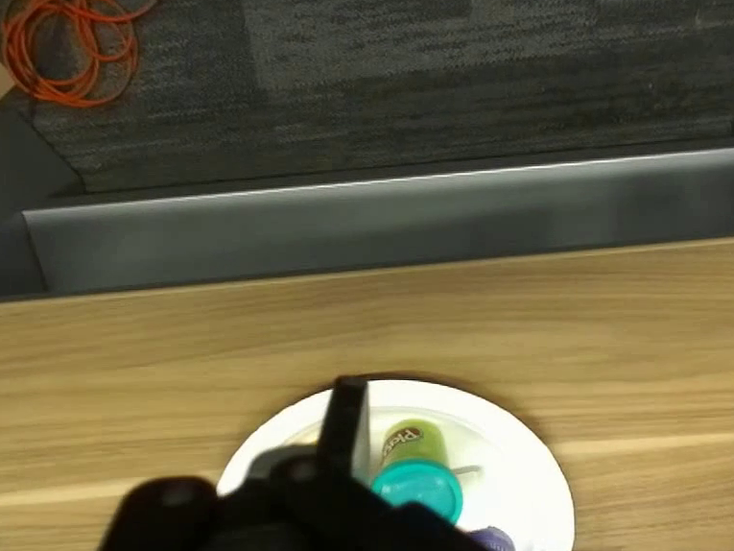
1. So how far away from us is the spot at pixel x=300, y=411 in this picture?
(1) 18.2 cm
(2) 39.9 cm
(2)
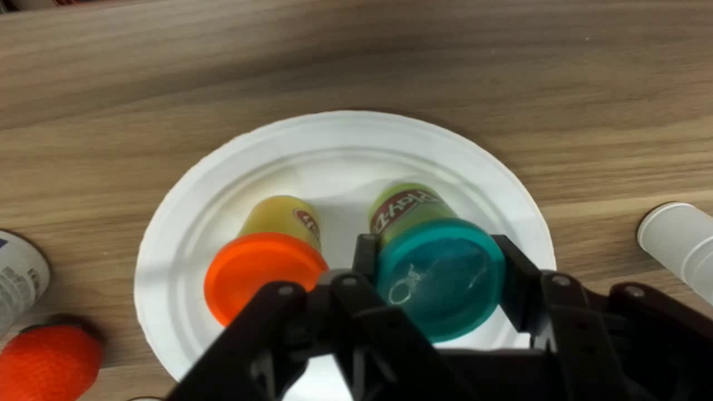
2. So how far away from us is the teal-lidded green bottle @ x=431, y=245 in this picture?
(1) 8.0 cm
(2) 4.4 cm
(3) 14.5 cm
(3)
